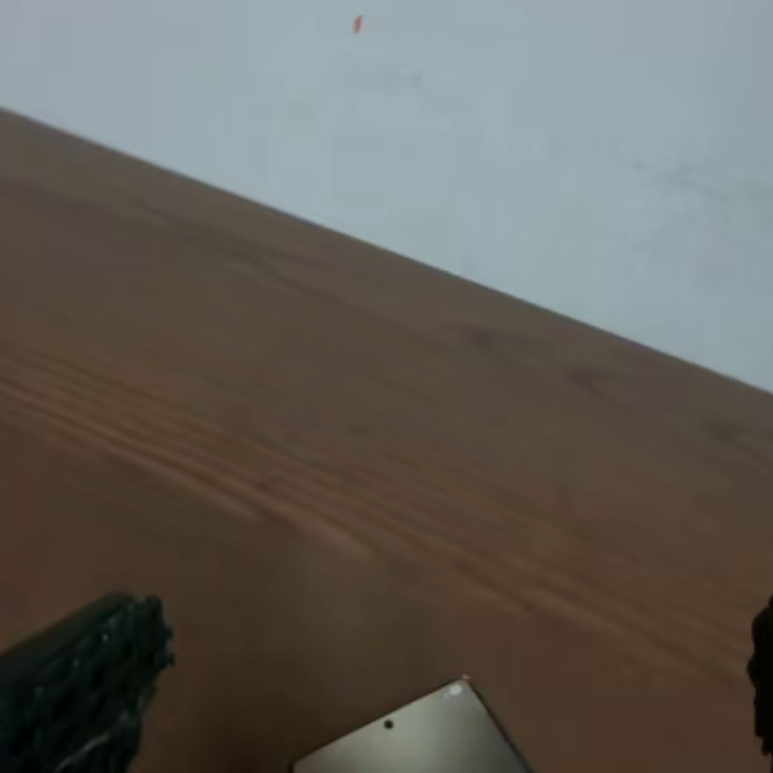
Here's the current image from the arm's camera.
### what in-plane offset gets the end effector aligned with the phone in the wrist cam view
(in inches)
The planar move that aligns the end effector with the phone is 0.3 inches left and 5.9 inches down.

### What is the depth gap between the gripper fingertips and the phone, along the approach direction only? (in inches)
The forward distance from the fingertips along the gripper's axis to the phone is 3.8 inches.

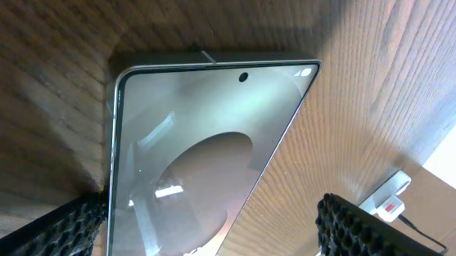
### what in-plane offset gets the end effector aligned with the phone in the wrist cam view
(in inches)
The planar move that aligns the end effector with the phone is 0.0 inches left and 1.5 inches up.

